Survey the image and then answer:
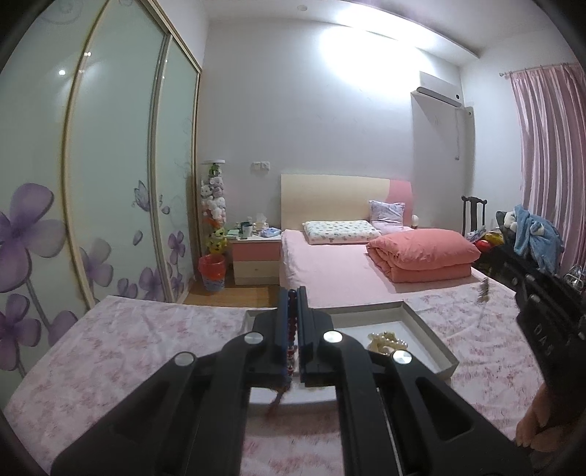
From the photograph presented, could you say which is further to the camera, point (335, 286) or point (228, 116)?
point (228, 116)

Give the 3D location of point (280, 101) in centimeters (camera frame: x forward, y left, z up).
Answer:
(202.6, 12.9, 143.0)

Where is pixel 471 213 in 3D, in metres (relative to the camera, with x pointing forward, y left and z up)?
(2.048, -2.130, 0.302)

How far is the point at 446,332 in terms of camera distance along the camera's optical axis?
35.1 centimetres

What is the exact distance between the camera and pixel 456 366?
233mm

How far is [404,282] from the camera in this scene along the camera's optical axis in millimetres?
1221

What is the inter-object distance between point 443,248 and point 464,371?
1.155 meters

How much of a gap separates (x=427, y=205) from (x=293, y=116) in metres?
1.910

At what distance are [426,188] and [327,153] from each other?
1340 millimetres

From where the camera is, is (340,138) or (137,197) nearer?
(137,197)

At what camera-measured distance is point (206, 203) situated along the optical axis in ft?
6.586

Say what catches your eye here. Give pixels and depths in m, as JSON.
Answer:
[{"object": "floral cloth", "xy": [128, 351], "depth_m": 0.284}, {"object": "white tray", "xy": [418, 347], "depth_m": 0.325}]

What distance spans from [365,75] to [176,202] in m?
2.436

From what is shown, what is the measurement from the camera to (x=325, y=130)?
2146mm

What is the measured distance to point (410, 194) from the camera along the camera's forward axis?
7.557ft

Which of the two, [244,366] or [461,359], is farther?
[461,359]

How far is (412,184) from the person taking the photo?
2366 mm

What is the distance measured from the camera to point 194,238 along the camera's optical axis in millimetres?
2152
